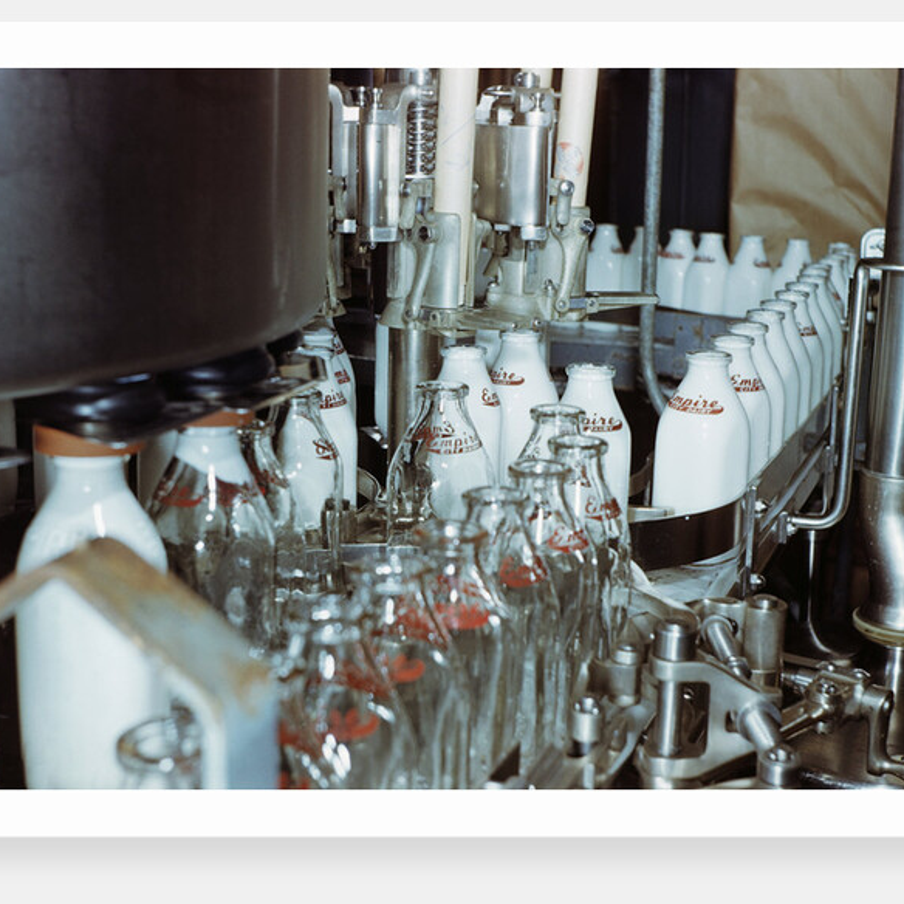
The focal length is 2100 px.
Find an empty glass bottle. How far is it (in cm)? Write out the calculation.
Location: (564, 570)
Edge pixels: (545, 462), (564, 737)
Apparent span = √((564 - 545)² + (737 - 462)²) = 276 px
True span ≈ 24.5 cm
Distance from the camera = focal length × true span / apparent span = 2100 × 24.5 / 276 = 186.4 cm
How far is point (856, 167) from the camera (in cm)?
392.8
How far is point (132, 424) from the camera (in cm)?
164.9
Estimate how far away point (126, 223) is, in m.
1.593
